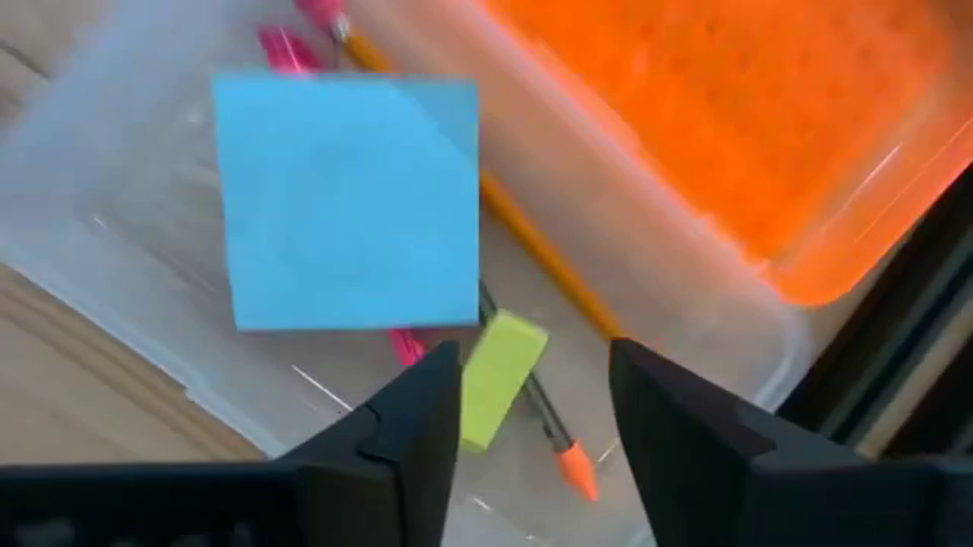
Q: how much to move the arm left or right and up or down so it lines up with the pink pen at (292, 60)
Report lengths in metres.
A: 0.077 m to the left, 0.066 m up.
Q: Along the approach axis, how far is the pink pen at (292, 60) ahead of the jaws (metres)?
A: 0.078 m.
